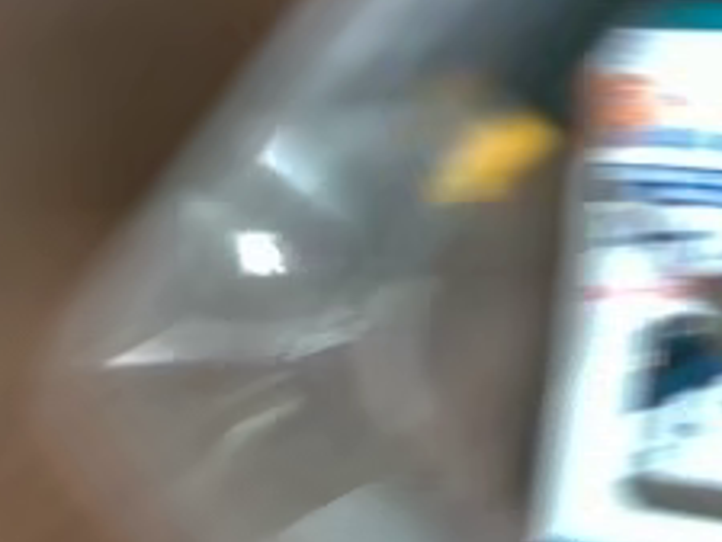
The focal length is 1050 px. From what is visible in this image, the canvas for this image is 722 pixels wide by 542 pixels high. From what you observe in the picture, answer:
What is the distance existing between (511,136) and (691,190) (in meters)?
0.060

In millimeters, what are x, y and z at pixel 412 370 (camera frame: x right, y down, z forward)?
(14, 27, 283)

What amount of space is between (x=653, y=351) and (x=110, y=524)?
0.550 feet

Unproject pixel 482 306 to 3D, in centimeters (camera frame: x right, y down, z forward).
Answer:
(3.3, 1.0, 27.9)

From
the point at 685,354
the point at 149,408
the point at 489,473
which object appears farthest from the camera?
the point at 149,408

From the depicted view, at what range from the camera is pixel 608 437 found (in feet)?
0.792

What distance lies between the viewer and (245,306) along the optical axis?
29.9cm

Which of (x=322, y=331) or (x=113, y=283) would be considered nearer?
(x=322, y=331)

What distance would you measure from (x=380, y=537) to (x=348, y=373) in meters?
0.046

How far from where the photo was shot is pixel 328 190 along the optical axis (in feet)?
0.966

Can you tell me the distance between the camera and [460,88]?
0.286m

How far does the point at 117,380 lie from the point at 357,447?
0.252 ft

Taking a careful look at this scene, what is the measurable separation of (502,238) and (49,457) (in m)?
0.151

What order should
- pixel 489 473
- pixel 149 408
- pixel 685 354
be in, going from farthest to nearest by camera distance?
1. pixel 149 408
2. pixel 489 473
3. pixel 685 354

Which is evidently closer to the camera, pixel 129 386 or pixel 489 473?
pixel 489 473

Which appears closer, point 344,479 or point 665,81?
point 665,81

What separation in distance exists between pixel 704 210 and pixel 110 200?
0.564 feet

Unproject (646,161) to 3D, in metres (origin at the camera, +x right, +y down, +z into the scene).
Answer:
(0.064, -0.024, 0.237)

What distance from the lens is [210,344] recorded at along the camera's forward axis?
0.301 meters

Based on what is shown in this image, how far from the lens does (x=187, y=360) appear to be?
30.3 centimetres

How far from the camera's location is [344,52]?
0.297 meters

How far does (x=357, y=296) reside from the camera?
0.949 feet

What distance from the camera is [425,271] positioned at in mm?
284
